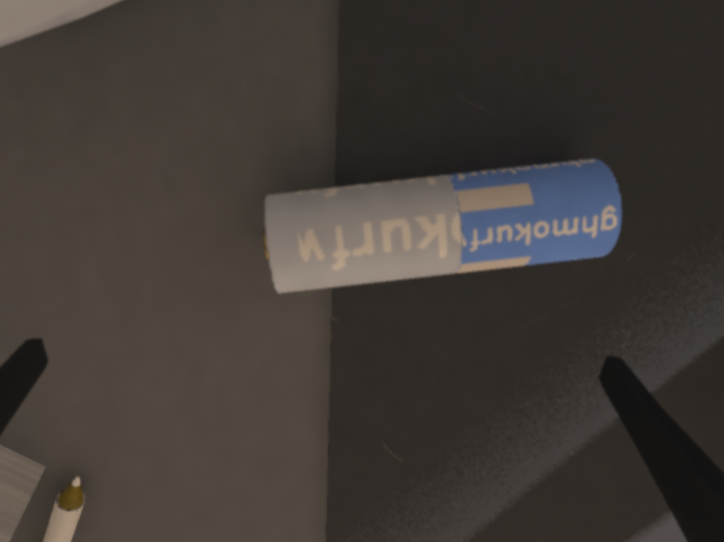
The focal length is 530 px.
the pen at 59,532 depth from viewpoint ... 16.4 cm
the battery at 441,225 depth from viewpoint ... 10.5 cm
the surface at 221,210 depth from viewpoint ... 12.1 cm
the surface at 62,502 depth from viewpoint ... 15.9 cm
